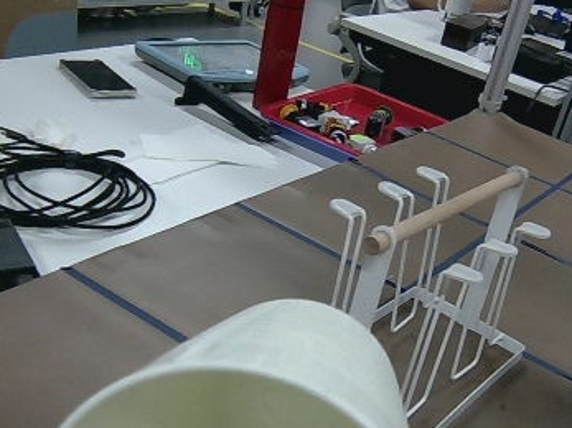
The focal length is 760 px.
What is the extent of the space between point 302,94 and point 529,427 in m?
0.949

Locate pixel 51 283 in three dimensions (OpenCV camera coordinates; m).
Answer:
(-0.208, 0.063, 0.710)

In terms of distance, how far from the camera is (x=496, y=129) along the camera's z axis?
1.347m

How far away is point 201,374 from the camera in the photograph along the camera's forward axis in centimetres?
21.4

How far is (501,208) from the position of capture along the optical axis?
27.05 inches

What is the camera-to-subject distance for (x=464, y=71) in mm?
2014

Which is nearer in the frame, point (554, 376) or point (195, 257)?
point (554, 376)

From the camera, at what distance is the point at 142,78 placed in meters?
1.461

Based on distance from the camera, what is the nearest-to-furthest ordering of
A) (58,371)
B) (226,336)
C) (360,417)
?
(360,417)
(226,336)
(58,371)

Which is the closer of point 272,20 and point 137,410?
point 137,410

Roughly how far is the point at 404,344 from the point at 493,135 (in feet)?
2.306

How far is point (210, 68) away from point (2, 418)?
1016mm

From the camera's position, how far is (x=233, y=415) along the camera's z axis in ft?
0.719

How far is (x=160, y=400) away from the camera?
0.201m

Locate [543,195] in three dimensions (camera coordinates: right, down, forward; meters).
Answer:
(0.386, -0.029, 1.118)

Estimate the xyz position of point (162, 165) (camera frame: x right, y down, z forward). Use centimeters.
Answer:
(-17.9, -7.1, 115.0)

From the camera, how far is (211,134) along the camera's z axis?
129.0cm

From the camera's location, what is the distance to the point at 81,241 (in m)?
0.931

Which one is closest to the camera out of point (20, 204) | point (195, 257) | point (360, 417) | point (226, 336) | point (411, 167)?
point (360, 417)

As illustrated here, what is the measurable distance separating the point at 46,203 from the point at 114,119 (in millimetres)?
320

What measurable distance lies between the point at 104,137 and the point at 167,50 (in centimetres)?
40.1

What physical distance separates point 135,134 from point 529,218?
61.7cm

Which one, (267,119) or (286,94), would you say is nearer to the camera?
(267,119)
